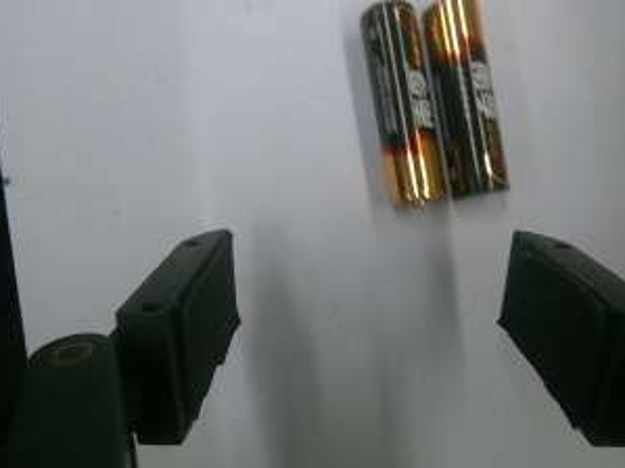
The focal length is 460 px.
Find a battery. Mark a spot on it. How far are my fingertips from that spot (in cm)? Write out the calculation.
Where the fingertips would meet: pixel (369, 276), depth ≈ 11.2 cm
Battery: pixel (391, 34), depth ≈ 11.2 cm
Ahead = object depth − fingertip depth = 11.2 − 11.2 = 0.0 cm
Right of the fingertips ≈ 0.6 cm
Down from the fingertips ≈ -6.0 cm
Distance = √(ahead² + right² + down²) = √(0.0² + 0.6² + (-6.0)²) = 6.0 cm
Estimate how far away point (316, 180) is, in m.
0.123
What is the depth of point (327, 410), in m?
0.124
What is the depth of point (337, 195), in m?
0.123
